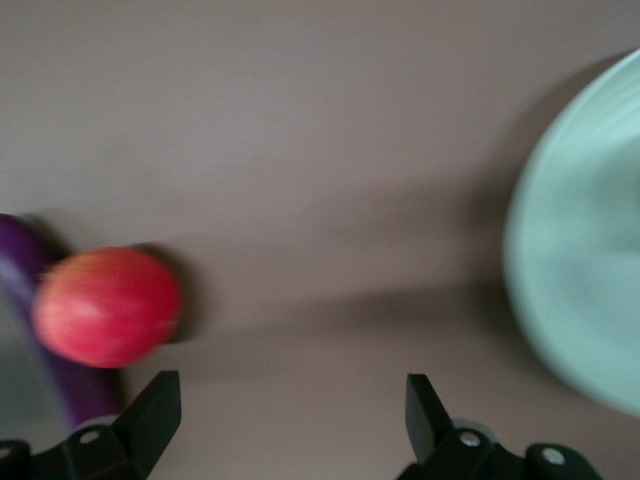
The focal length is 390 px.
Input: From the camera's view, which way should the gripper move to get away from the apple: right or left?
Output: right
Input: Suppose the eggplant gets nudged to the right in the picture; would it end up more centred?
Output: yes
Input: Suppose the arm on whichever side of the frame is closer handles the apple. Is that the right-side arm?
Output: no
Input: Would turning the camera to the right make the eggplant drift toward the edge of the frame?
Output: yes
